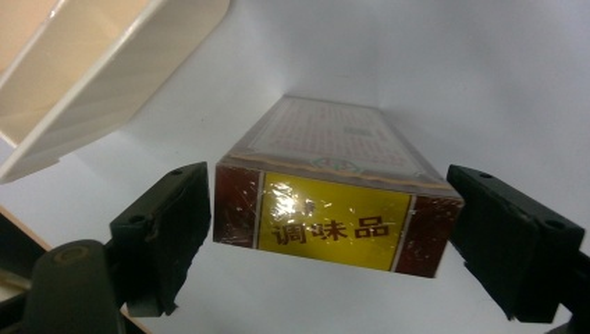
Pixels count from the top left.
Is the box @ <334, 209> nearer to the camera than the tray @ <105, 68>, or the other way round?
box

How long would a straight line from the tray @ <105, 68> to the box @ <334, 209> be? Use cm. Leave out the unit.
8.5

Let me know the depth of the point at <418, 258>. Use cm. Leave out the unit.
7.6

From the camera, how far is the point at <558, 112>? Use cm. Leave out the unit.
17.4

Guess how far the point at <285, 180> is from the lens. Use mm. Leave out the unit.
72

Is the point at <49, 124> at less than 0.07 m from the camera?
No

